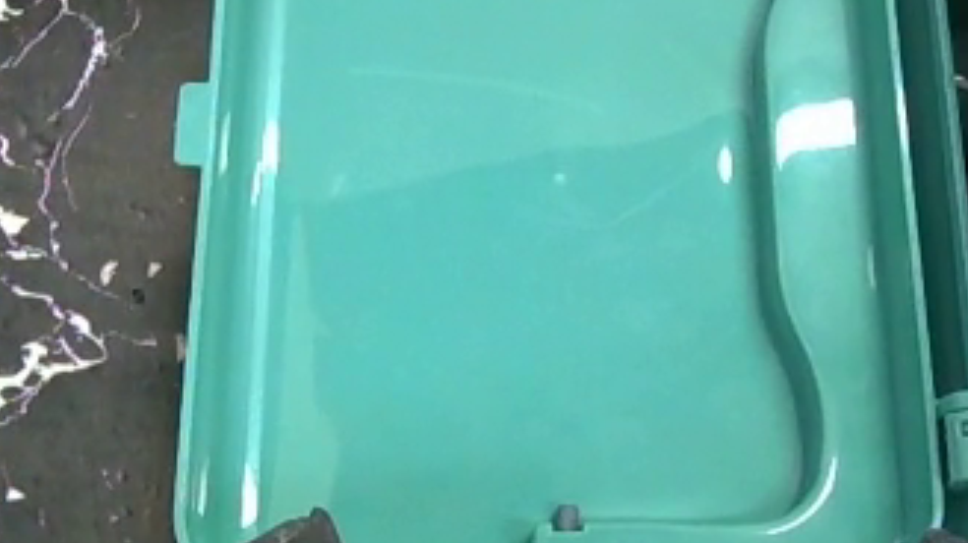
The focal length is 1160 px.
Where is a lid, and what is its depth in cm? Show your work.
Location: (556, 272)
Endpoints: (205, 177), (907, 177)
Size in pixels = 907 - 205 = 702 px
Real size ~ 15.6 cm
Depth = focal length * real size / size in pixels = 1160 * 15.6 / 702 = 25.8 cm
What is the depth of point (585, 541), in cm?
24.7
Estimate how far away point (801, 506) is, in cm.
25.3
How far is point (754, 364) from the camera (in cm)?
26.8
